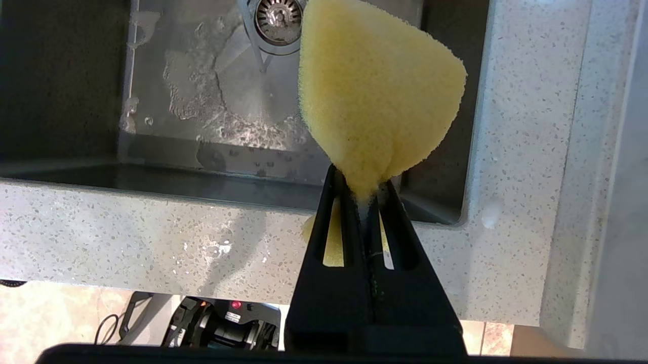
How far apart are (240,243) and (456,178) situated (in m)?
0.251

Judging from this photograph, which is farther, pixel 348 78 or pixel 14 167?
pixel 14 167

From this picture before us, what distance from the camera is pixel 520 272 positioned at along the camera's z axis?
0.371 metres

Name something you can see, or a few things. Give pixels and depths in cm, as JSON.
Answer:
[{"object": "yellow sponge", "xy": [374, 96], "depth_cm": 10.2}]

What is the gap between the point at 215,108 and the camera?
517mm

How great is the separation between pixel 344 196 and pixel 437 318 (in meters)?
0.046

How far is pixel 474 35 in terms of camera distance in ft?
1.189

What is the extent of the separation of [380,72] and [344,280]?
0.064 meters

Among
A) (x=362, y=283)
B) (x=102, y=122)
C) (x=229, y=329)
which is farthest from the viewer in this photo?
(x=229, y=329)

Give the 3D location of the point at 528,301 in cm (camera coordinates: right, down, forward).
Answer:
(23.7, 14.0, 37.5)

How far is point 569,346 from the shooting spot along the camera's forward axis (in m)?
0.349

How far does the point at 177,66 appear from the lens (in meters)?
0.510

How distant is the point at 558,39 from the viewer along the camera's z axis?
340mm

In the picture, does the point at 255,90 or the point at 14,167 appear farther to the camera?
the point at 255,90

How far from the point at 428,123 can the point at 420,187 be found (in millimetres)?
381

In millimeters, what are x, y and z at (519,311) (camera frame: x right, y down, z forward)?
(227, 152, 376)

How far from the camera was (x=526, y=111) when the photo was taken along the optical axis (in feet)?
1.141

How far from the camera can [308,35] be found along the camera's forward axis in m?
0.105
